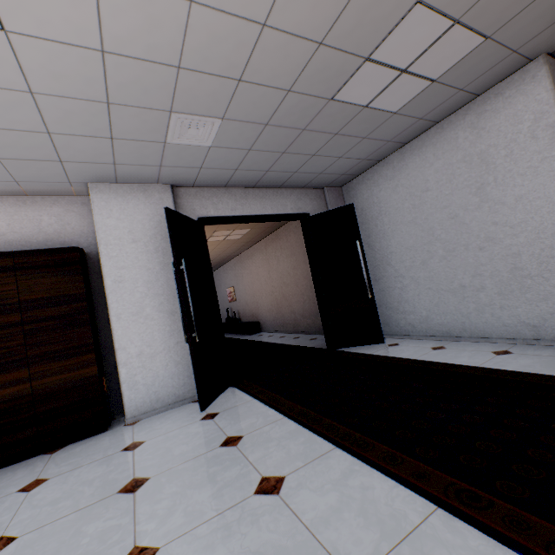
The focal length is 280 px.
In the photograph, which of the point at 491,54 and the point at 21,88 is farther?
the point at 491,54

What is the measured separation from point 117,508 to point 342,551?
1472 mm

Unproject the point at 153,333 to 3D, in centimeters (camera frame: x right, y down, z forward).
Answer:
(-160, 72, 357)

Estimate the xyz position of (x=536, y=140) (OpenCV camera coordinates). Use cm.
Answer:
(275, -146, 295)

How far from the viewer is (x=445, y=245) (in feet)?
12.9

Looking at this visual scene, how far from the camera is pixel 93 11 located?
1647 millimetres

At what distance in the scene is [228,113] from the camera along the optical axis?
2.75 metres

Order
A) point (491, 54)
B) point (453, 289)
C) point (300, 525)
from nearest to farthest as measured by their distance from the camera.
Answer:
point (300, 525)
point (491, 54)
point (453, 289)

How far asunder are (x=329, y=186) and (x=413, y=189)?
159 centimetres

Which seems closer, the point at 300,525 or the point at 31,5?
the point at 300,525

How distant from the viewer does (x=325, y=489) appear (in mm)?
1587

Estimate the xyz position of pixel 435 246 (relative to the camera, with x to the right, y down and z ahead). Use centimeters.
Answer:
(231, -45, 405)

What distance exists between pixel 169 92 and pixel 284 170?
2173 millimetres

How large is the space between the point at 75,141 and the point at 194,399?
127 inches

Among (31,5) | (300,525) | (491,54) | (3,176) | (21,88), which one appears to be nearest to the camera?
(300,525)

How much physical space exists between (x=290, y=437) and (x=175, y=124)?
3.06 meters

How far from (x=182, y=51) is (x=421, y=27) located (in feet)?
6.16

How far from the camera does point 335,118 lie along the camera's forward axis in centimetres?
319

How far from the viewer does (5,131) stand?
241 cm

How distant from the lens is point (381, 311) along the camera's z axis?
5102 millimetres

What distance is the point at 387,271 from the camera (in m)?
4.86

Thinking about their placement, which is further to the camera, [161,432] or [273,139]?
[273,139]

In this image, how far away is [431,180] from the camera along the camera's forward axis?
13.0ft
